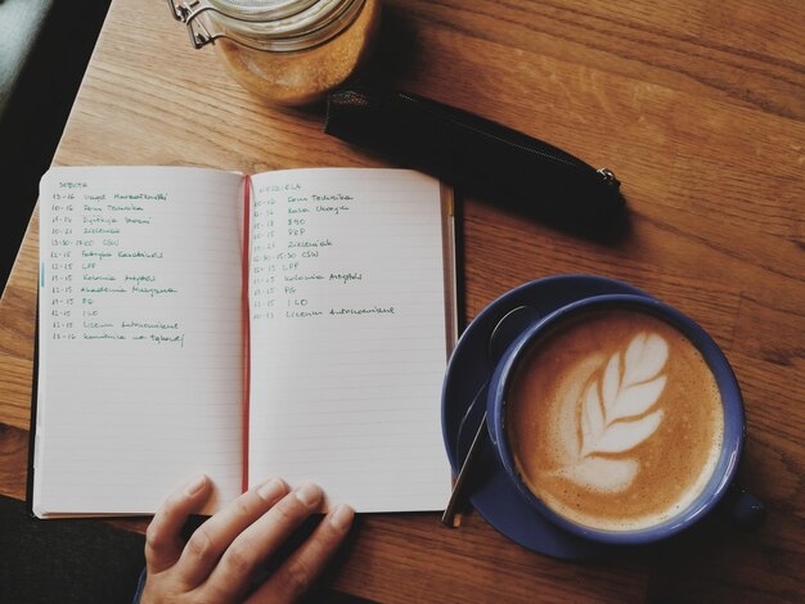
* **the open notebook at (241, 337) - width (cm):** 25.1
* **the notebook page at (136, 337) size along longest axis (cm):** 20.9
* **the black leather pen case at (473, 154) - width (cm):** 4.3
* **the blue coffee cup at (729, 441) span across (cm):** 12.6
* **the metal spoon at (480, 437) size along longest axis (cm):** 13.4
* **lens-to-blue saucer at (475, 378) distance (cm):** 56.2
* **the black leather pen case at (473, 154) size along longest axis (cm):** 18.5
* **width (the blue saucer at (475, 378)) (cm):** 14.4
